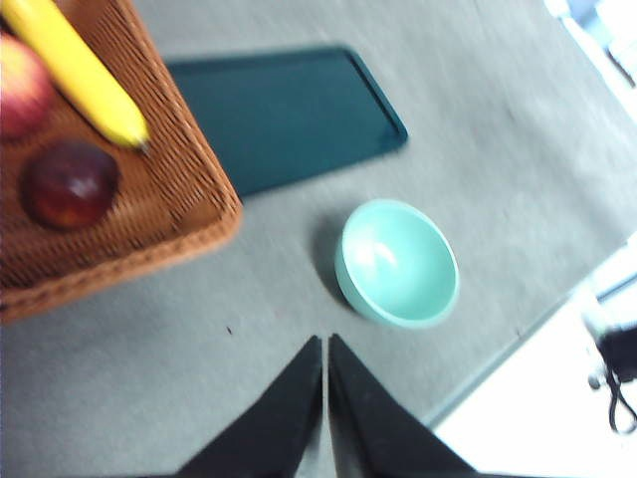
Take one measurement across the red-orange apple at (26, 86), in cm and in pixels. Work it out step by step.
Actual size ≈ 5.9 cm
Endpoints: (26, 47), (26, 133)
Apparent size = 133 − 47 = 86 px
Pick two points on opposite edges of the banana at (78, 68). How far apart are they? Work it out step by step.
Actual size ≈ 3.8 cm
Endpoints: (57, 85), (95, 55)
Apparent size = √((95 − 57)² + (85 − 55)²) = 48 px
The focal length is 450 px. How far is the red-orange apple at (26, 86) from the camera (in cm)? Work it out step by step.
Depth = focal length × actual size / apparent size = 450 × 5.9 / 86 = 30.9 cm
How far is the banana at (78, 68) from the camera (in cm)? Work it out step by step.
Depth = focal length × actual size / apparent size = 450 × 3.8 / 48 = 35.6 cm
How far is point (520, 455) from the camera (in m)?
0.43
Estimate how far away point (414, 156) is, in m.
0.56
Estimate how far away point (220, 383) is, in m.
0.34
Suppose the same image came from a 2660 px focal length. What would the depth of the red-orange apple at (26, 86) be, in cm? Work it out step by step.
Depth = focal length × actual size / apparent size = 2660 × 5.9 / 86 = 182.5 cm
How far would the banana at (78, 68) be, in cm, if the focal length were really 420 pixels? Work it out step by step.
Depth = focal length × actual size / apparent size = 420 × 3.8 / 48 = 33.2 cm
